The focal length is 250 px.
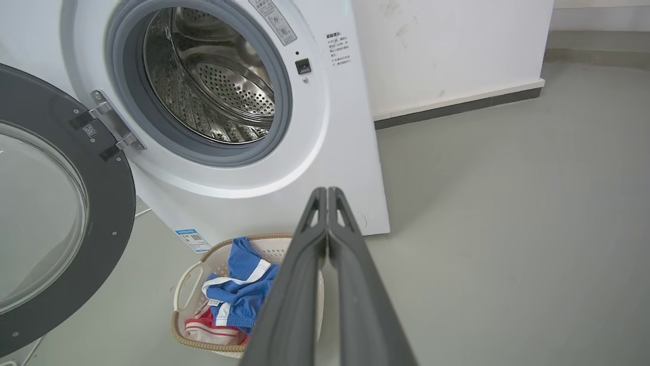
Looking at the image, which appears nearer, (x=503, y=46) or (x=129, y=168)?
(x=129, y=168)

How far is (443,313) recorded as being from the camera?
518 mm

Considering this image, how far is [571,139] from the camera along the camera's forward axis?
30.00 inches

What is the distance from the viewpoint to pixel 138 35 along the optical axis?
0.430 metres

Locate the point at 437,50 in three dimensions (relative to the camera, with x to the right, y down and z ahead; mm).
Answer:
(416, -476, 897)

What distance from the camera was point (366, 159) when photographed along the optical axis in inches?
19.95

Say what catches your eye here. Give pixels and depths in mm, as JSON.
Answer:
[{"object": "dark skirting", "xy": [458, 107], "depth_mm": 1019}]

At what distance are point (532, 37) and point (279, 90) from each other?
967 mm

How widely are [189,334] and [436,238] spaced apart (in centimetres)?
60.4

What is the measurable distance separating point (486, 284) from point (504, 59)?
0.819 metres

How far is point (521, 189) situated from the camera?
2.251ft

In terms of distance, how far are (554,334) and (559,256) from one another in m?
0.177

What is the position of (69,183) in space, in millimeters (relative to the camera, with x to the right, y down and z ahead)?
(-451, 2, 433)

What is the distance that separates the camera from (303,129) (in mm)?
492

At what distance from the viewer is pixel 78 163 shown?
17.44 inches

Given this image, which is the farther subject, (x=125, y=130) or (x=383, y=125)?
(x=383, y=125)

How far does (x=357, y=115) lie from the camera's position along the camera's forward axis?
443 millimetres

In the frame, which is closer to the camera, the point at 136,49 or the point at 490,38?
the point at 136,49
